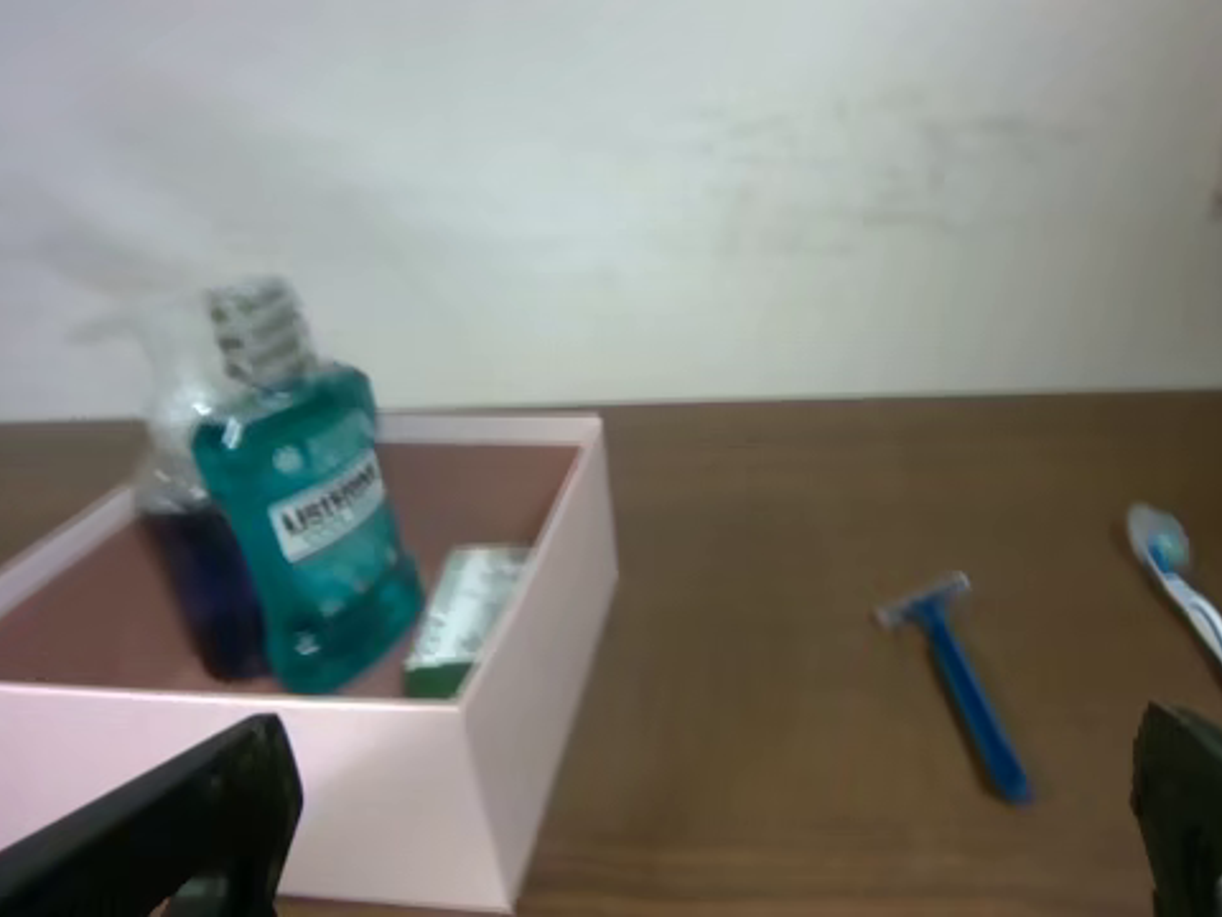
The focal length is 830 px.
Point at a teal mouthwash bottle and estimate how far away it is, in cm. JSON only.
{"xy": [283, 444], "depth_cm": 31.4}
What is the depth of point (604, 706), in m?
0.354
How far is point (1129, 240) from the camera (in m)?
0.574
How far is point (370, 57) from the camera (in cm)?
54.1
